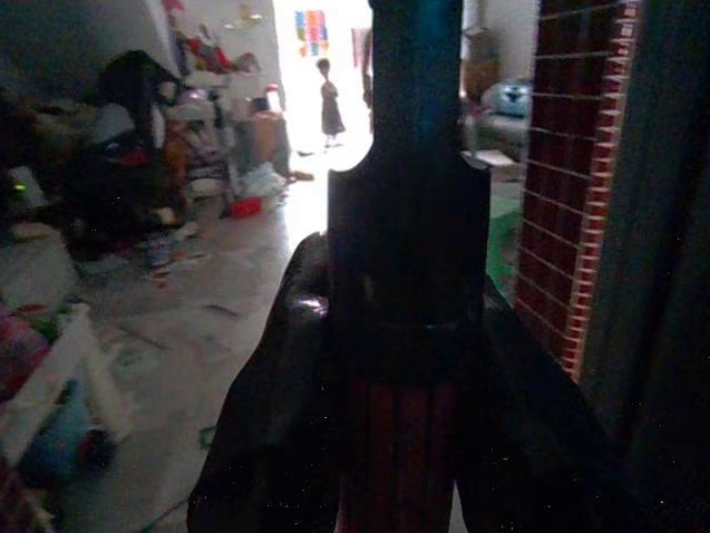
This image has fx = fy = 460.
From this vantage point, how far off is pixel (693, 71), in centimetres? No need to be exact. Pixel (693, 71) has a depth from the camera of 51 centimetres.
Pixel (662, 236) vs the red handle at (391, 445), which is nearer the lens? Looking at pixel (662, 236) and the red handle at (391, 445), what sits nearer the lens is the red handle at (391, 445).
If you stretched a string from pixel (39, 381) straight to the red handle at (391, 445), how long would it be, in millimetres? The distance from pixel (39, 381) to the red handle at (391, 445) is 1000 millimetres.
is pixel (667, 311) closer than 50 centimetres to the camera Nope.
